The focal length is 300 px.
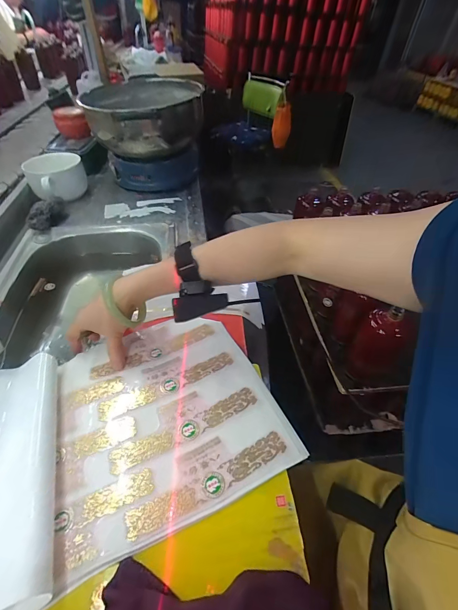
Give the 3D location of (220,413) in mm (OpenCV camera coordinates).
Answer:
(-11, 140, 382)

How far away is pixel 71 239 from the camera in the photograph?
689mm

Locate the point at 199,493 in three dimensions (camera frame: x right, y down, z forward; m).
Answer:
(-0.032, 0.204, 0.320)

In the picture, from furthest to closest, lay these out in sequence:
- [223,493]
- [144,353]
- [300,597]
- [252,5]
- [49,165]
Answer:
[252,5] > [49,165] > [144,353] > [223,493] > [300,597]

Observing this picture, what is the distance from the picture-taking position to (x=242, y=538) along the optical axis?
0.30 metres

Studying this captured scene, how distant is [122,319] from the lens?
0.39m

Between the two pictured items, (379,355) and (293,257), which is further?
(379,355)

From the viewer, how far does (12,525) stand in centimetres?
29.7

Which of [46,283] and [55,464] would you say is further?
[46,283]

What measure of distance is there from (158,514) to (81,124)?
1027 millimetres

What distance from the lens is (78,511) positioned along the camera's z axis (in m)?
0.31

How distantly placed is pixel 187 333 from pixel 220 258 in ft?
0.54

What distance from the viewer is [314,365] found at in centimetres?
89.5

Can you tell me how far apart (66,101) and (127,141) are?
51.0cm

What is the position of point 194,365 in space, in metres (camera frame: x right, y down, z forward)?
(-0.051, 0.088, 0.432)

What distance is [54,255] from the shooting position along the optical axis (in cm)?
69.2

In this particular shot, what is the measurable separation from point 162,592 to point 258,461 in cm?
14.4

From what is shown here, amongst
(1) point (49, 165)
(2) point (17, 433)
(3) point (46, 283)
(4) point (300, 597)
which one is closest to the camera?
(4) point (300, 597)

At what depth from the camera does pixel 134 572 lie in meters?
0.28

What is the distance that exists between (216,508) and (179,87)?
104.5cm

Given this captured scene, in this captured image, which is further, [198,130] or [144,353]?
[198,130]

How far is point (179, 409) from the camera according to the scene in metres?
0.38

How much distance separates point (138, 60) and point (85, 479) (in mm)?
2528
